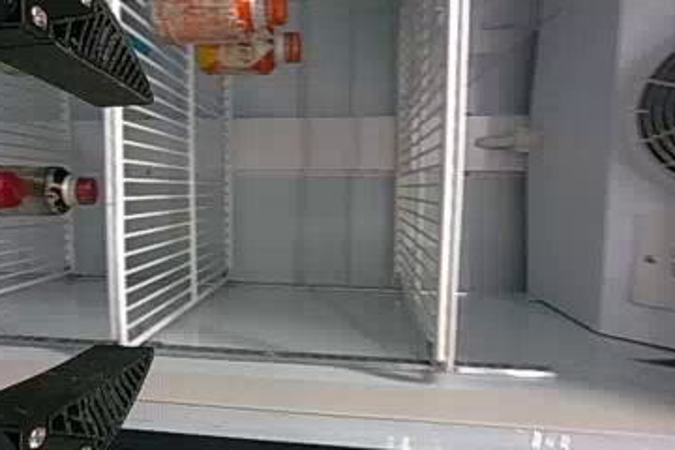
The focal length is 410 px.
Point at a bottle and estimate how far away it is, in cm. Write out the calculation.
Location: (254, 59)
Endpoints: (197, 52), (300, 52)
Size in the image = 300 - 197 = 103 px
Physical size ≈ 12.9 cm
Distance from the camera = focal length · physical size / size in the image = 410 · 12.9 / 103 = 51.3 cm
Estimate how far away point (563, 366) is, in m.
0.366
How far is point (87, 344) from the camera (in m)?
0.407
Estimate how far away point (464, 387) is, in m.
0.327
